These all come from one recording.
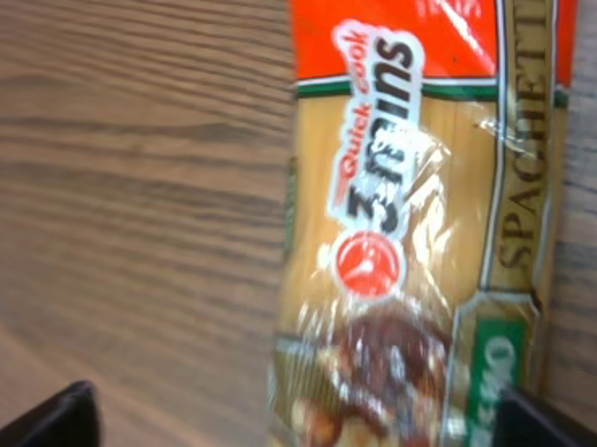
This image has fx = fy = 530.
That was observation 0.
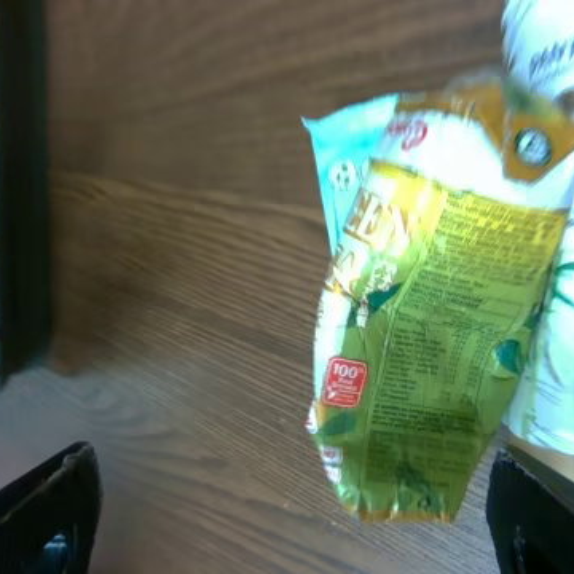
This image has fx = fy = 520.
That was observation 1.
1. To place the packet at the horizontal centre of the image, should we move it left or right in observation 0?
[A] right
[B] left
B
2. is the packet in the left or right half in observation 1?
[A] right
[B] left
A
